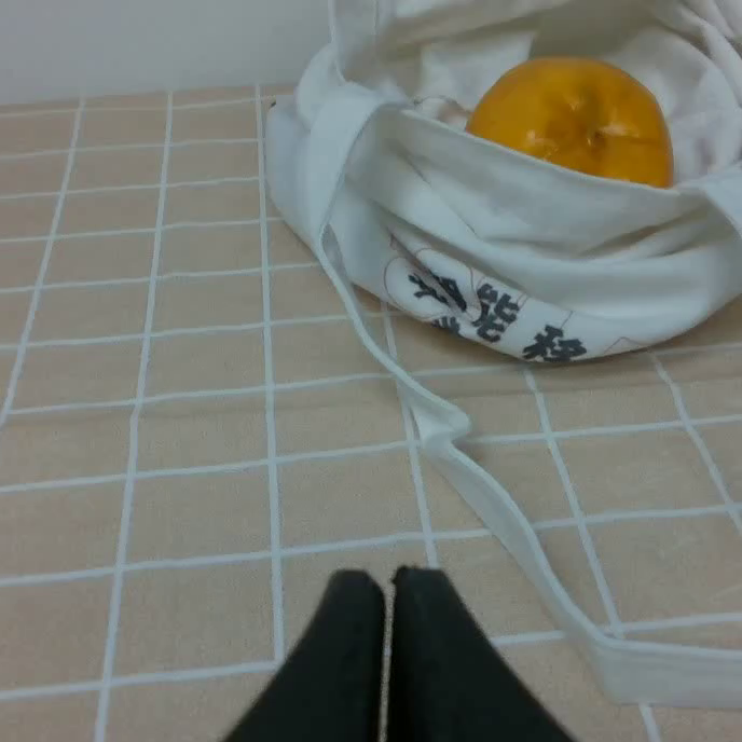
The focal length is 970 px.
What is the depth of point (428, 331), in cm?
37.3
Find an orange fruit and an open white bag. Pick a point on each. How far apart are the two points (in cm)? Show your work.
Orange fruit: pixel (575, 120), depth: about 35.0 cm
Open white bag: pixel (535, 247), depth: about 33.2 cm
Offset across the image: about 5.1 cm
Depth offset = 35.0 - 33.2 = 1.8 cm
Distance = sqrt(offset across the image^2 + depth offset^2) = sqrt(5.1^2 + 1.8^2) = 5.4 cm
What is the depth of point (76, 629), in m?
0.28
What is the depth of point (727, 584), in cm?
28.1
